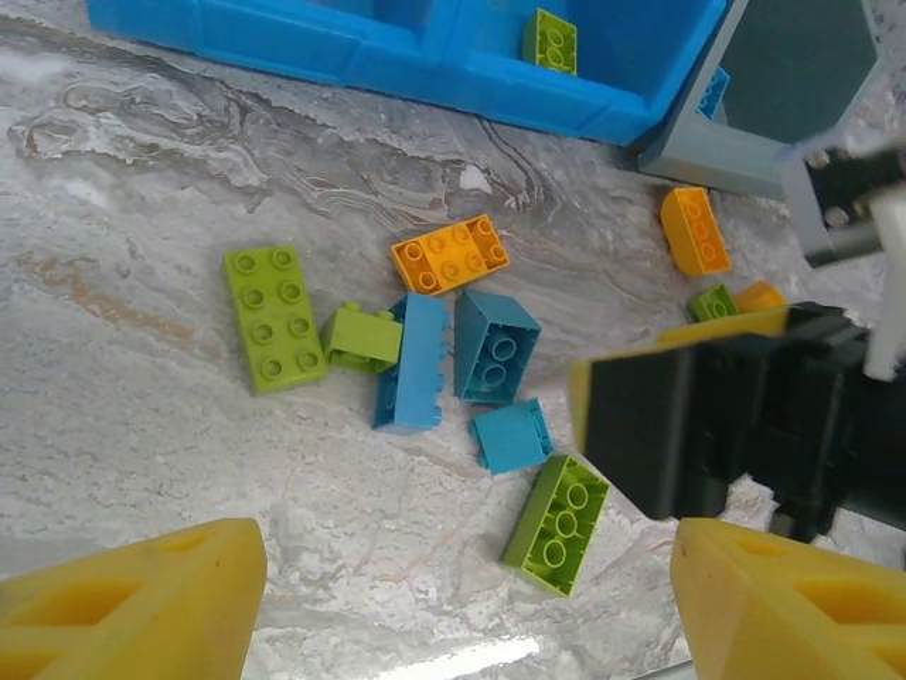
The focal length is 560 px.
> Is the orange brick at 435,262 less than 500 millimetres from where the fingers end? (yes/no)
yes
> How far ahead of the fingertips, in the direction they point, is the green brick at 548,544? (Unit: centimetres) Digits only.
14
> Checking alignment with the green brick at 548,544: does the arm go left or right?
right
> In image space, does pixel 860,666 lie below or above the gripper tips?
below
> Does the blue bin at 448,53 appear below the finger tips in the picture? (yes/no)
no
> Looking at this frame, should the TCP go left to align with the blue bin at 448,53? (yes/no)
yes
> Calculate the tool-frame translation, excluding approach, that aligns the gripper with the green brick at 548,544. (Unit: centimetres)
right 4 and down 14
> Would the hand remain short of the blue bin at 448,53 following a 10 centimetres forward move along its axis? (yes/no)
yes
